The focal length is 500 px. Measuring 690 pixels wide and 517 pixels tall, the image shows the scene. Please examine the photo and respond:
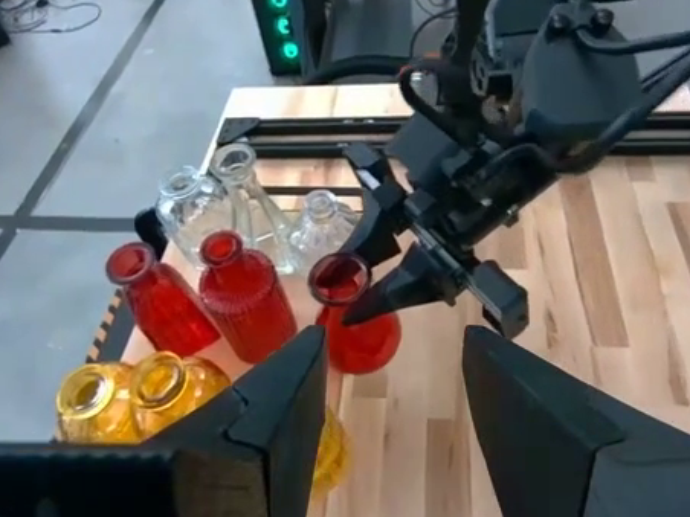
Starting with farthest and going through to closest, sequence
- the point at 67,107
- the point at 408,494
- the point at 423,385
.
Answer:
1. the point at 67,107
2. the point at 423,385
3. the point at 408,494

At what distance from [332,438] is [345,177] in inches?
18.93

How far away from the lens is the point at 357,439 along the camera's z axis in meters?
0.513

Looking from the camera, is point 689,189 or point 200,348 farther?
point 689,189

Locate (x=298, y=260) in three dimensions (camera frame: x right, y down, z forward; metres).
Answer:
(-0.041, 0.001, 0.441)

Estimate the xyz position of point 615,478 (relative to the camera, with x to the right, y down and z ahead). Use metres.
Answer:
(0.030, 0.025, 0.054)

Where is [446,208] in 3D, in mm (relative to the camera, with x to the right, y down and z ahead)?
(66, -33, 322)

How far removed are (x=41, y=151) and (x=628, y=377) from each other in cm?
253.9

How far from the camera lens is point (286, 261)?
0.473 meters

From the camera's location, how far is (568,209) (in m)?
0.659

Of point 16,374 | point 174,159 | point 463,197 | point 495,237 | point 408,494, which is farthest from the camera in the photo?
point 174,159

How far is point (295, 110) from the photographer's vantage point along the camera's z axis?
0.840 meters

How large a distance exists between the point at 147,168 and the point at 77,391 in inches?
79.65

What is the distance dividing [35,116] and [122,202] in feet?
2.943

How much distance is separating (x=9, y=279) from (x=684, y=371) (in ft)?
6.854

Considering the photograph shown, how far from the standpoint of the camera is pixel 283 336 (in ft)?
1.313

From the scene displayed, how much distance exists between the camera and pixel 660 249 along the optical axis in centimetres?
60.5

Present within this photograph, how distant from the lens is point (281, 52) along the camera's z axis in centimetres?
229.2

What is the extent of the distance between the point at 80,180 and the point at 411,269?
2.207 m

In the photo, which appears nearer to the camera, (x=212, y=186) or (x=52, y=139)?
(x=212, y=186)

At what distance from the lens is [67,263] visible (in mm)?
1872

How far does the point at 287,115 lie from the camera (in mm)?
837

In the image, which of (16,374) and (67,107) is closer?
(16,374)
